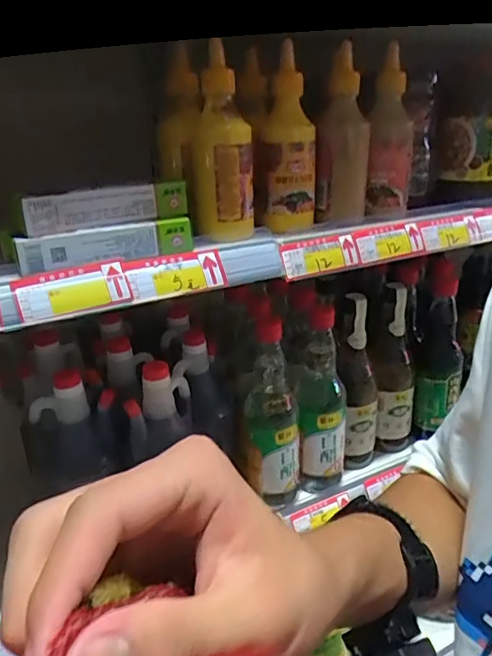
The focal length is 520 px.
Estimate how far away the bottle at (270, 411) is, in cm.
62.3
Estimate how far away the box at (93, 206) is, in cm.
45.2
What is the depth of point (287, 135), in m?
0.502
